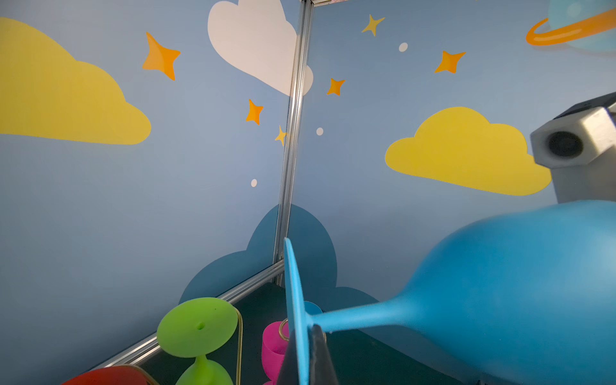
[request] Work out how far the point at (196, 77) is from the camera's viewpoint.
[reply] About 45.8 cm
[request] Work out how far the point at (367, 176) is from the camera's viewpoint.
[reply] About 67.9 cm
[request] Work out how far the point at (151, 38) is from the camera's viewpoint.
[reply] About 37.9 cm
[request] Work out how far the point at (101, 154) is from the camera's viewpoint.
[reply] About 36.2 cm
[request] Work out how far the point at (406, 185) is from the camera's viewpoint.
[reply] About 62.7 cm
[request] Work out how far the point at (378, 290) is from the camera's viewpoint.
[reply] About 72.2 cm
